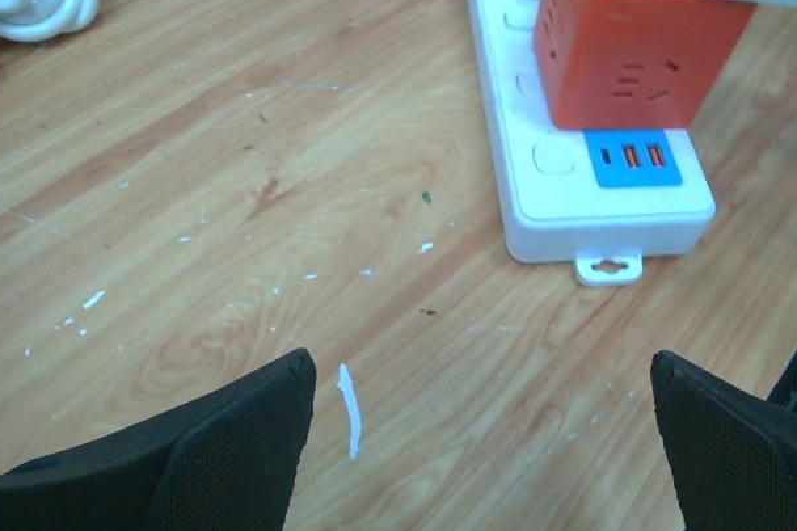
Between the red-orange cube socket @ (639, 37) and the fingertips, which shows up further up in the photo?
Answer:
the red-orange cube socket @ (639, 37)
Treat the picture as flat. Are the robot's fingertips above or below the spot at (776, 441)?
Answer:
above
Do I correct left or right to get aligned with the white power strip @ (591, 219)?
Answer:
right
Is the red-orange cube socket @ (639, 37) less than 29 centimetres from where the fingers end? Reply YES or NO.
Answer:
YES
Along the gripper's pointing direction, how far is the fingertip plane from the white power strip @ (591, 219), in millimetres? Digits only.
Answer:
72
